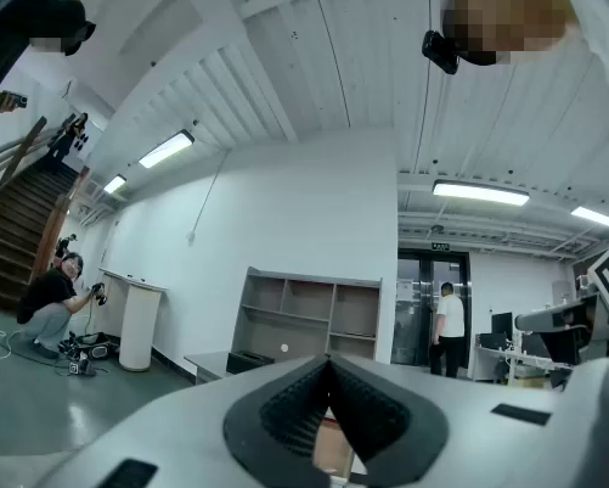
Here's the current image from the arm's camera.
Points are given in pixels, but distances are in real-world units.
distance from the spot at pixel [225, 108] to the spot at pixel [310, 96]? 0.97 m
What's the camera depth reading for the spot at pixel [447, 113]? 1.25 m
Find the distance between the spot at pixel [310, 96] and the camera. 1.51 m
